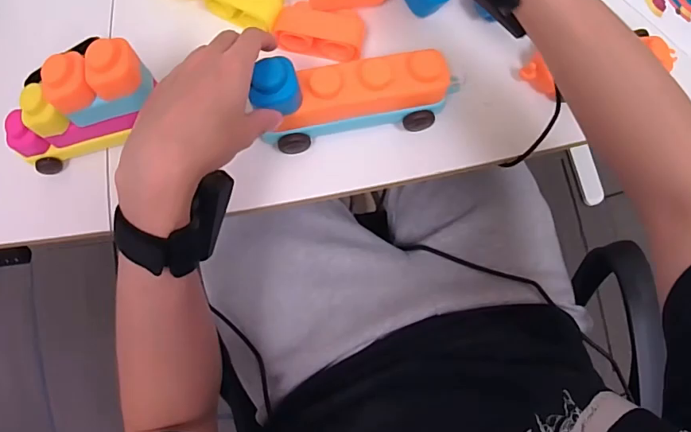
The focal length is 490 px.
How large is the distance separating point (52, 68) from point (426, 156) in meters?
0.353

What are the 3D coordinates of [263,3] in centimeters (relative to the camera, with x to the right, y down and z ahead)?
(-8.7, -21.6, 46.4)

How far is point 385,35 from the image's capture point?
49.4 centimetres

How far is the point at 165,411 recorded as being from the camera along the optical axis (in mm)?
349

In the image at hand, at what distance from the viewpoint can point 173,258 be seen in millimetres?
310

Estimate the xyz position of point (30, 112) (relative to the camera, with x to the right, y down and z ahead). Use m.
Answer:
(-0.290, -0.080, 0.373)

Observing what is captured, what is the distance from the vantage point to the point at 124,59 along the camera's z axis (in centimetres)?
35.7

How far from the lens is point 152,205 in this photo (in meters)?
0.282

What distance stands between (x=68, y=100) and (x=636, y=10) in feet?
2.140

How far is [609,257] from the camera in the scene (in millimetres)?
512

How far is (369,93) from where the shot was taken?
414mm

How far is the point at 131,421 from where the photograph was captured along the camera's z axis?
35.5 centimetres

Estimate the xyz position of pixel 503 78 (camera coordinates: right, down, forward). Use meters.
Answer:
(0.167, -0.141, 0.480)

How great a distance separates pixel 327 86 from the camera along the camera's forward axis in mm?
409
